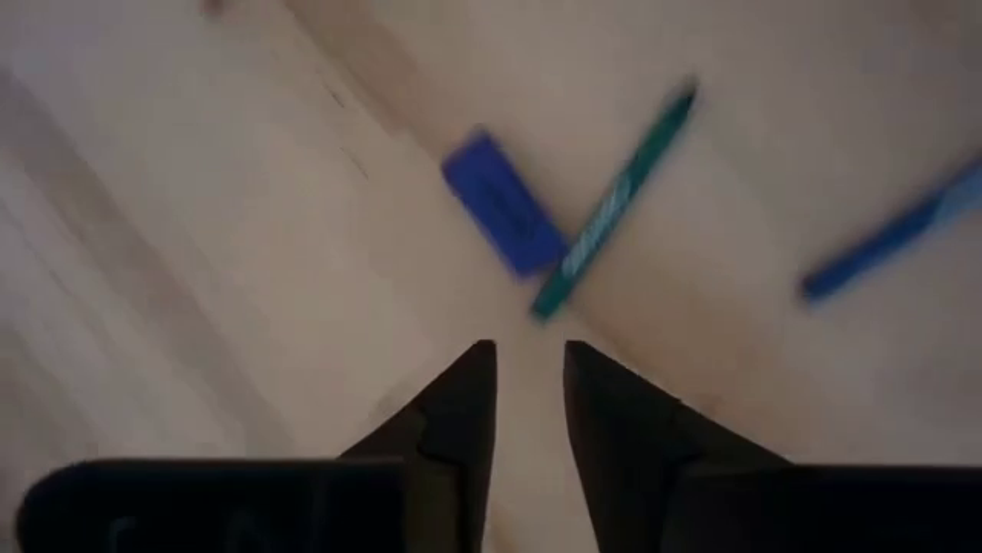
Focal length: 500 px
Give the depth of the blue crayon located at (889, 231) relative to the camera.
[A] 260 mm [B] 143 mm
Answer: B
gripper to the green crayon located at (616, 200): go left or go right?
[A] right [B] left
Answer: A
You're trying to reach the blue crayon located at (889, 231). Move left or right?
[A] right [B] left
Answer: A
How far is the blue block displaced vertically from the end effector's aim, in the end effector frame?
[A] 21 mm up [B] 21 mm down
Answer: A
What vertical jog, in the tool frame, puts the fingertips in line with the green crayon located at (616, 200)?
[A] 25 mm up [B] 25 mm down
Answer: A
Would moving the gripper 48 mm in its pointing direction leave it still before the blue block?
[A] Yes [B] No
Answer: A
How far does the blue block sit to either side of the jaws?
Answer: 7 mm to the left
